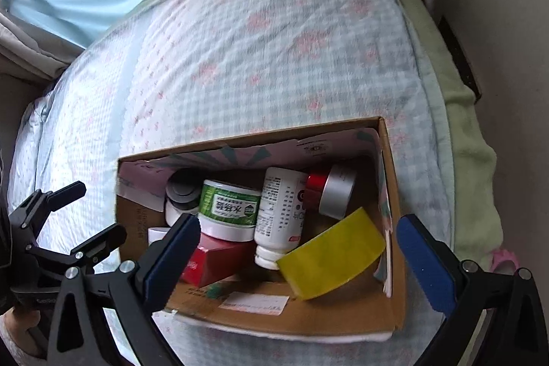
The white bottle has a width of 0.046 meters.
